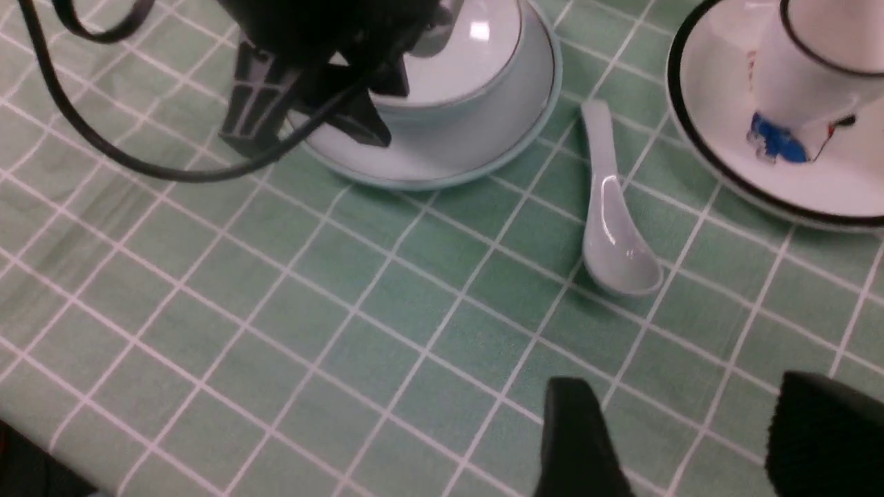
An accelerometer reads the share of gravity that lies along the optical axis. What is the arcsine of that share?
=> around 67 degrees
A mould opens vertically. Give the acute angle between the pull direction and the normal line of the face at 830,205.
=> around 32 degrees
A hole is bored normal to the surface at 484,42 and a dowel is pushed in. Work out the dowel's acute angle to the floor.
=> around 80 degrees
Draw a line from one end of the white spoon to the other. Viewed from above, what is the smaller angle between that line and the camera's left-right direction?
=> around 82 degrees
